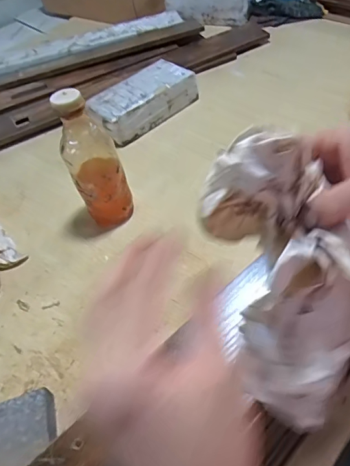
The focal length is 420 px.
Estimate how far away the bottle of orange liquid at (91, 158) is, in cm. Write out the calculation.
Edge pixels: (59, 90), (122, 224)
True size ≈ 20.8 cm
Apparent size = sqrt((122 - 59)^2 + (224 - 90)^2) = 148 px
Depth = focal length * true size / apparent size = 420 * 20.8 / 148 = 59.0 cm
